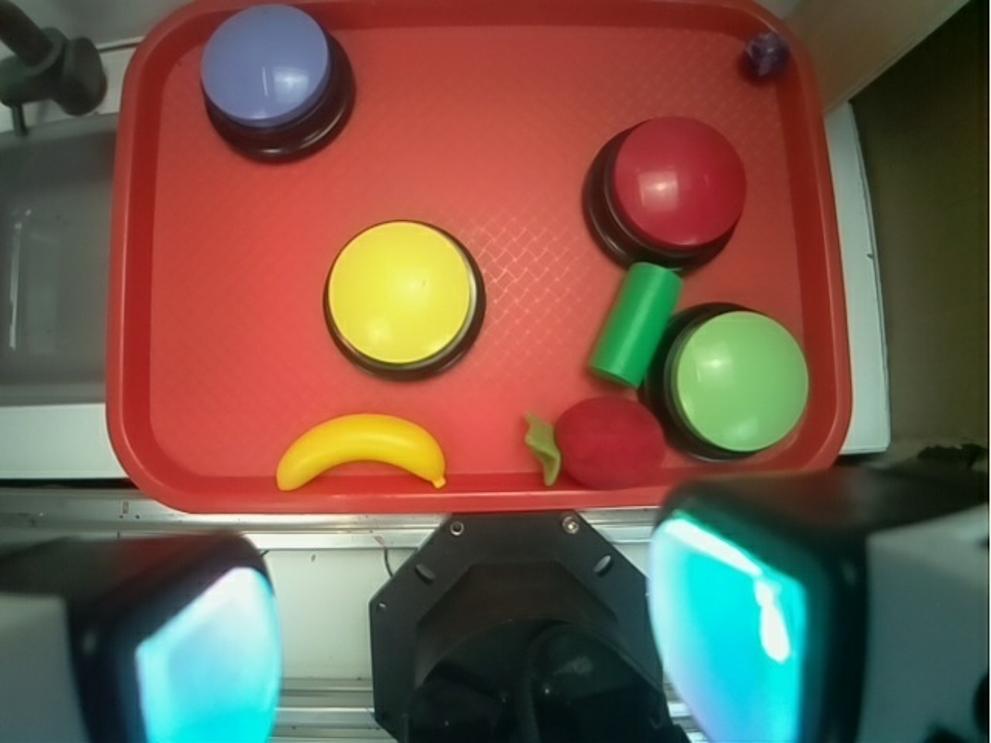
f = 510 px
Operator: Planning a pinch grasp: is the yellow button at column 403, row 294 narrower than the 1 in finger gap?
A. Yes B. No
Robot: B
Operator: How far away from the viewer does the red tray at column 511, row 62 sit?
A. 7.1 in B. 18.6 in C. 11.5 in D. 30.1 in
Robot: C
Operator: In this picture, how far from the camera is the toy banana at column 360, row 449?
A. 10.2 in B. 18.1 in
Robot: A
